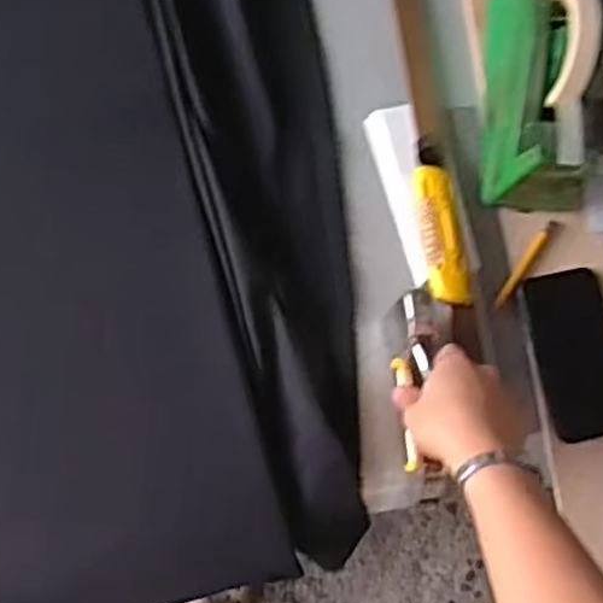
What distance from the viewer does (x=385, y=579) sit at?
4.546 ft

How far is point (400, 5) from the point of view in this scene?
32.24 inches

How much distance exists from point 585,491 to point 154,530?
14.73 inches

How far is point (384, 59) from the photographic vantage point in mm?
800

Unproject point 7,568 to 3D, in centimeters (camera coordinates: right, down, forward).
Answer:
(-23.2, 21.0, 60.7)

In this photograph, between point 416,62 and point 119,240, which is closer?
point 119,240

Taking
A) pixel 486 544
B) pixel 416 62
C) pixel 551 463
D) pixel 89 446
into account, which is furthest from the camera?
pixel 416 62

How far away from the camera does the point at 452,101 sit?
798 millimetres

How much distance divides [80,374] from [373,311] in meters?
0.262

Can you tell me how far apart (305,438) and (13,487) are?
240 mm

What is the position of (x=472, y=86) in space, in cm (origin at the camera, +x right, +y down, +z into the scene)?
(15.4, -19.5, 80.0)

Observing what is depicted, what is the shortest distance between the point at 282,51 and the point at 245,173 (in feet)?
0.413

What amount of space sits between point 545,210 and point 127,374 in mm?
411

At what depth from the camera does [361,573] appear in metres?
1.375

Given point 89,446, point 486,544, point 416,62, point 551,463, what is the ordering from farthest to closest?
point 416,62, point 551,463, point 89,446, point 486,544

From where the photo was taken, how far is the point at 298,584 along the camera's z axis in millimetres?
1345

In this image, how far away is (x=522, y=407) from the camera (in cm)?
74.4

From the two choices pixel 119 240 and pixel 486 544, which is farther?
pixel 119 240

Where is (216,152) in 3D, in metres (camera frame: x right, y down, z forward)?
(-0.077, -0.127, 0.731)

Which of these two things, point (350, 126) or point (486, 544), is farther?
point (350, 126)

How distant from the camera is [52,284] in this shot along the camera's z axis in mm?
673

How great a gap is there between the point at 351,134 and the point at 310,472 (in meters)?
0.316

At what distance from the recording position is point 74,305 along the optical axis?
67.0 cm
